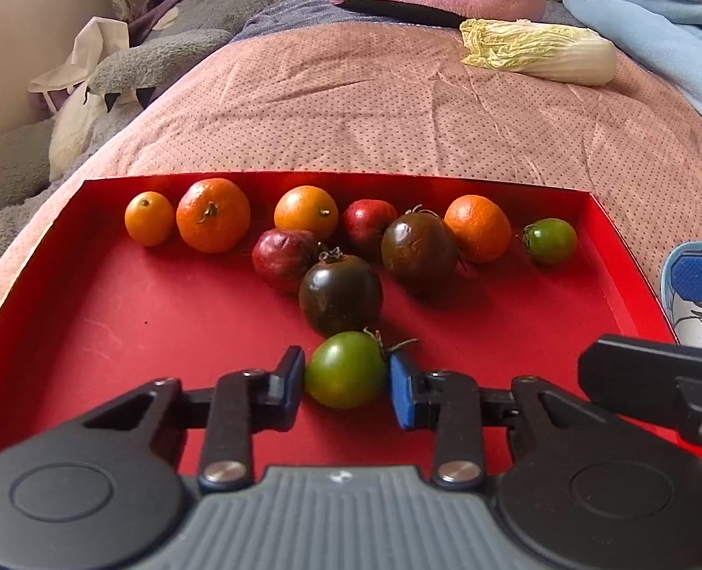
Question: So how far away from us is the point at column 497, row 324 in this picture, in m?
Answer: I'd estimate 0.195m.

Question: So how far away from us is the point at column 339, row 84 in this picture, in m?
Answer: I'd estimate 0.354m.

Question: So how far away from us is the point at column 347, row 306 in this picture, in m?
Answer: I'd estimate 0.165m.

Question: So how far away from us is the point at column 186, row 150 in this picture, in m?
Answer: I'd estimate 0.280m.

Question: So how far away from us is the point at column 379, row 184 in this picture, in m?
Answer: I'd estimate 0.221m.

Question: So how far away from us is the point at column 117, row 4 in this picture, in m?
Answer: I'd estimate 0.972m.

